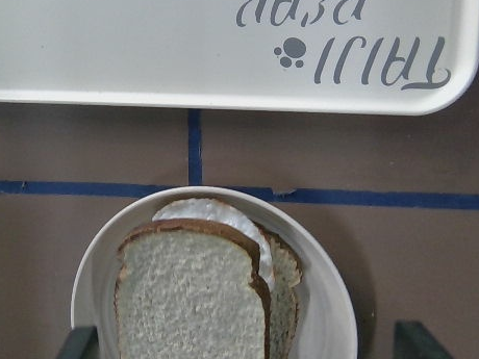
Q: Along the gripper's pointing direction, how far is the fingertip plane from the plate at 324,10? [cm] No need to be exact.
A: 16cm
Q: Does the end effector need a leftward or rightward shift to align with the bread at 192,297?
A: Left
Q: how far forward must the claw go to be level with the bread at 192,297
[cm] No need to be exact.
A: 14cm
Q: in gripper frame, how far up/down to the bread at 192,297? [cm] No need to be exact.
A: 4cm down
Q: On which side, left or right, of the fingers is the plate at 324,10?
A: Right
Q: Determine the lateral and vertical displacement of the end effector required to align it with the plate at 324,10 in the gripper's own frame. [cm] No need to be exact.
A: 6cm to the right and 13cm up
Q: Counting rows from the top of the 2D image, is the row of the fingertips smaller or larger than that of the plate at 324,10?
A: Larger
